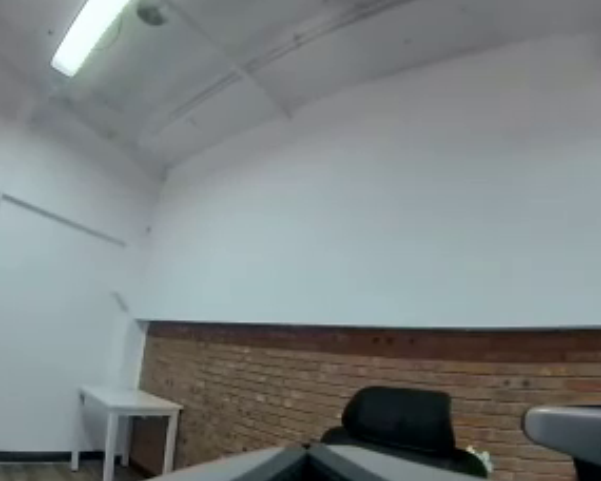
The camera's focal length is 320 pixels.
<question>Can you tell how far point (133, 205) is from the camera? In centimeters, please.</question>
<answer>Depth: 295.9 centimeters.</answer>
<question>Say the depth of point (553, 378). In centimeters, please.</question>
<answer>I'd estimate 101.6 centimeters.</answer>
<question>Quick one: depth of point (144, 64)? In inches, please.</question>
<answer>Close to 89.8 inches.</answer>
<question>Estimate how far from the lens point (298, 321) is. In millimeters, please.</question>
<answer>It's roughly 1684 millimeters from the lens.</answer>
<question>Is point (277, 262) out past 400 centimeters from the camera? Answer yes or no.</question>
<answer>No</answer>
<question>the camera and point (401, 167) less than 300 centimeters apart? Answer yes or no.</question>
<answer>Yes</answer>
